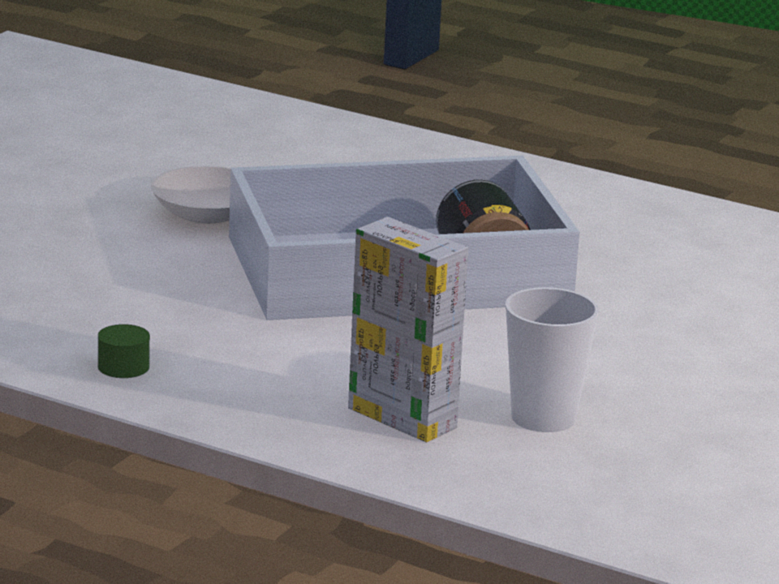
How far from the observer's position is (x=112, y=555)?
11.847ft

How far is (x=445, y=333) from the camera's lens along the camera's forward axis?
2.39m

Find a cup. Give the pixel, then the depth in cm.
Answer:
(548, 355), 240.8 cm

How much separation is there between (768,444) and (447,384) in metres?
0.29

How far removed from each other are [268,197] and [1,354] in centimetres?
37.4

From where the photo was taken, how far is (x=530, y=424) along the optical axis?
244.8 cm

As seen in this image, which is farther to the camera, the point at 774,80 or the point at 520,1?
the point at 520,1

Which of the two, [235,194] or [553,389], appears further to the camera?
[235,194]

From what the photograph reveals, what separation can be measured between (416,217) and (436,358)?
46.8cm

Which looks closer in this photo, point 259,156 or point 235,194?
point 235,194

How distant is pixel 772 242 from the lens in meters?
2.86

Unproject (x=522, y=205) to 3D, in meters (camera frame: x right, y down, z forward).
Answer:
(0.134, -0.087, 2.824)

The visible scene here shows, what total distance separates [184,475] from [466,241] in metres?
1.26

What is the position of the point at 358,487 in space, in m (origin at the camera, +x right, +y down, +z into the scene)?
(-0.026, 0.163, 2.339)

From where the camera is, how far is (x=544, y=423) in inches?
96.20

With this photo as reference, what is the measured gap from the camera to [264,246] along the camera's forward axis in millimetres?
2624

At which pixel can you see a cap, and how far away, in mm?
(123,350), 2496 mm

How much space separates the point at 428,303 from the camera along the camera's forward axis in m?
2.37

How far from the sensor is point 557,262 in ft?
8.79
